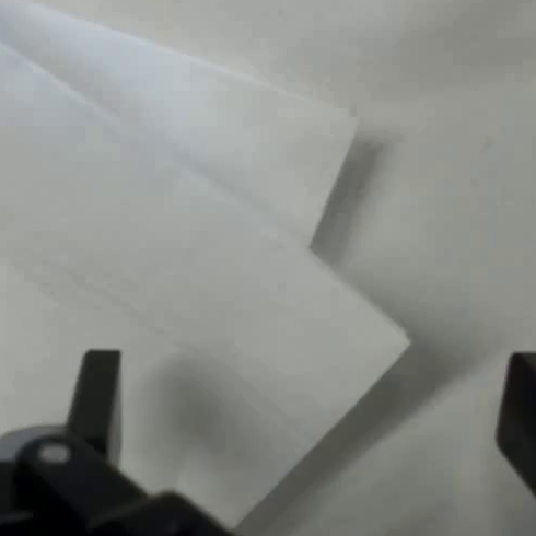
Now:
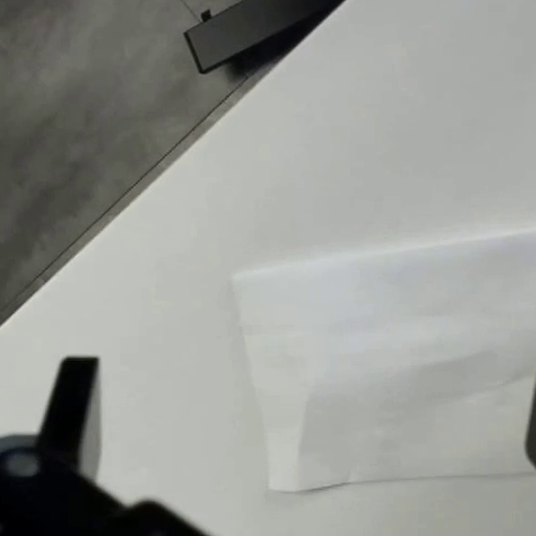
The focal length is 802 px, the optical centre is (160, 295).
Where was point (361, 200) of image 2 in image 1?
out of view
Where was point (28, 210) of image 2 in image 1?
out of view
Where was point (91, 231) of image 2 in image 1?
out of view
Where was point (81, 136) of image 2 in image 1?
out of view
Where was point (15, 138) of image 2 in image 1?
out of view
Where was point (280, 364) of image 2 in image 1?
out of view
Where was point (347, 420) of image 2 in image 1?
out of view
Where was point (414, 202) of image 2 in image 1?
out of view
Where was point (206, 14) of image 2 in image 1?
out of view
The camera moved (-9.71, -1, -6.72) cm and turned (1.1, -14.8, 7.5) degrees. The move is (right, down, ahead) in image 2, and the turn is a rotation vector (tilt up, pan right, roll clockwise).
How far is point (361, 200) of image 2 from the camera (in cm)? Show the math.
Same point in image 1: out of view, so can't triangulate
Estimated depth ≈ 27.1 cm
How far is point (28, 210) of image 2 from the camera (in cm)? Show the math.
Same point in image 1: out of view, so can't triangulate
Estimated depth ≈ 127.3 cm
